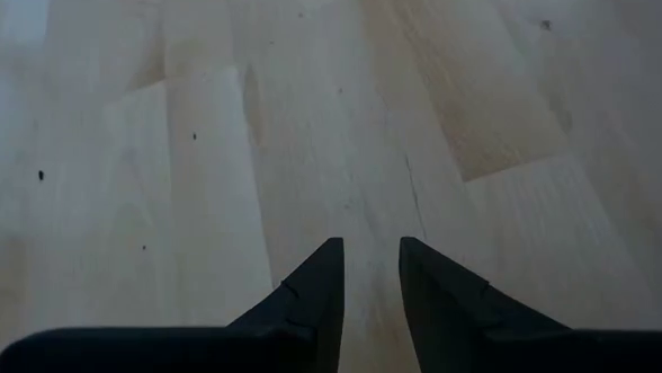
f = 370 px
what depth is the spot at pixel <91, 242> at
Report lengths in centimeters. Around 18.0 cm.
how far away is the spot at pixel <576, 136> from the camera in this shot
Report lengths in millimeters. Around 140 mm.
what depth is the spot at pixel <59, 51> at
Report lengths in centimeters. Around 23.7 cm.
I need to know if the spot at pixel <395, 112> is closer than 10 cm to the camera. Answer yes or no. No.
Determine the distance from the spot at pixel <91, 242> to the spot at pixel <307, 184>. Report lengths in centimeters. Around 11.3 cm.
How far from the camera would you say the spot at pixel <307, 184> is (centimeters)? Around 16.2 cm.
